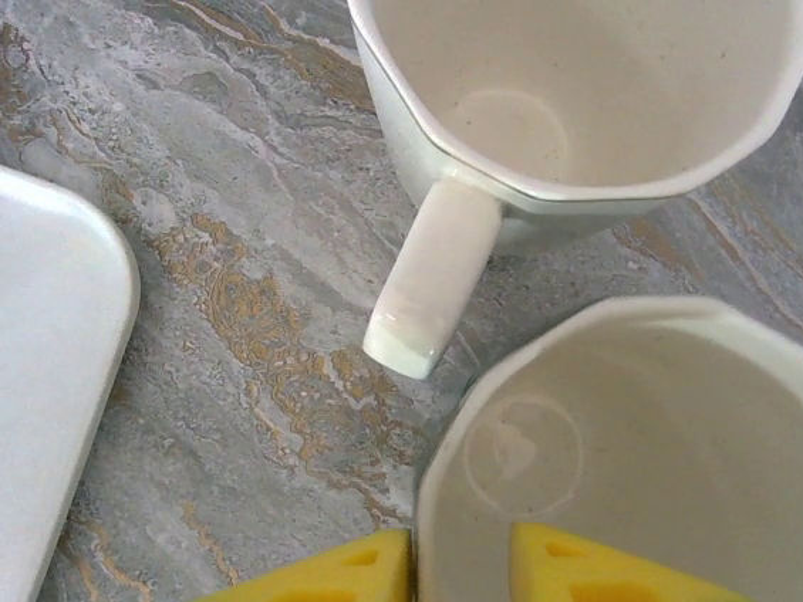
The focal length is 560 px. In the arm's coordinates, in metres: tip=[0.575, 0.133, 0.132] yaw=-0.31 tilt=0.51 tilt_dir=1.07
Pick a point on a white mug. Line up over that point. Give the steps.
White mug: pixel (569, 100)
Spot straight below the gripper: (430, 457)
Offset right in the image ≈ 0.050 m
Offset up in the image ≈ 0.126 m
Image right, in the arm's axes = (cos(yaw), sin(yaw)) = (cos(-0.31), sin(-0.31)) = (0.952, -0.305)
Image up, in the arm's axes = (-sin(yaw), cos(yaw)) = (0.305, 0.952)
Move = offset right * image right + offset up * image up = 0.050 * (0.952, -0.305) + 0.126 * (0.305, 0.952) = (0.086, 0.105) m
Goal = tip + move = (0.575, 0.133) + (0.086, 0.105) = (0.661, 0.238) m
Distance to move = sqrt(0.086^2 + 0.105^2) = 0.136 m
Already lined up (within 0.02 m)? 0.136 >= 0.02, so no
